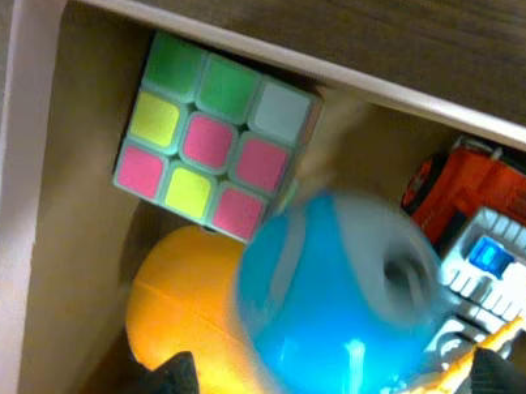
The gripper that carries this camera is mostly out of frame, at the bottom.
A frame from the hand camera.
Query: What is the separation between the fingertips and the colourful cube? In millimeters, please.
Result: ~85 millimetres
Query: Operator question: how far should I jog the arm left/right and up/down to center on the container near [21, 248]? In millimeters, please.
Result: 88 millimetres to the left, 13 millimetres up
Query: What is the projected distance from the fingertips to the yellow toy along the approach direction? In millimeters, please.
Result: ~57 millimetres
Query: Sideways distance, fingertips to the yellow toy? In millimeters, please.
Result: 49 millimetres to the left
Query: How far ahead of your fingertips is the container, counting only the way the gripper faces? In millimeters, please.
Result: ~35 millimetres
